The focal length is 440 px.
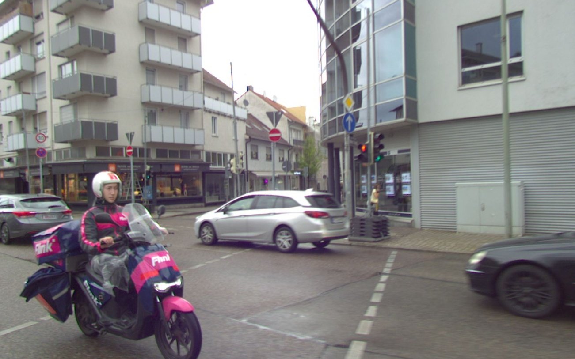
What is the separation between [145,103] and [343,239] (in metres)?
24.0

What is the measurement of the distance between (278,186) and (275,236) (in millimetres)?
40518

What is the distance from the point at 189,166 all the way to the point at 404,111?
861 inches

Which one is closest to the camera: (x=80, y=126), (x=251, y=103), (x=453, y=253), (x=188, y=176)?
(x=453, y=253)

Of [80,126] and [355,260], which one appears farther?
[80,126]

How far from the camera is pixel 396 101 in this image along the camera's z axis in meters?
14.1

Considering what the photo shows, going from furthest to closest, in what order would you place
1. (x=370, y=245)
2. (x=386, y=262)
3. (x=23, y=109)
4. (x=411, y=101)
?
(x=23, y=109)
(x=411, y=101)
(x=370, y=245)
(x=386, y=262)

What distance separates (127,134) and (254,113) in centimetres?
2788

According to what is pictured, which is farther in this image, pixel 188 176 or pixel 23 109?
pixel 188 176

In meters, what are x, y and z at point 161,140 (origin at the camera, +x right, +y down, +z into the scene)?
(-8.89, -2.68, 30.59)

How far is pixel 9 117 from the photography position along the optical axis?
3277 centimetres

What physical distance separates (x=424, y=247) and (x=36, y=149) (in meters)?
29.8

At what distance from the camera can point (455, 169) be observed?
14190 mm

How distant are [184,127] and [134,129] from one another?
4918mm

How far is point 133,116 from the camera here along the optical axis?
30016 millimetres

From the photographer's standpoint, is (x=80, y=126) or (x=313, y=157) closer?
(x=80, y=126)

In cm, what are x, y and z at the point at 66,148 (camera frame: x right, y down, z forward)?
(-1500, -206, 2898)

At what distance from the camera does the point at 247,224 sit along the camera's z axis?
11152 millimetres

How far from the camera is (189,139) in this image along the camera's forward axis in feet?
107

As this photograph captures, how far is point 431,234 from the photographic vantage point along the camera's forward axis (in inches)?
546

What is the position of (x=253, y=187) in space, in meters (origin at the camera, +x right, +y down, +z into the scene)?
(-3.87, 0.90, 49.36)

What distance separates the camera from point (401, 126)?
15.4 meters

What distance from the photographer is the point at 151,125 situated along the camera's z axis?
31590 mm
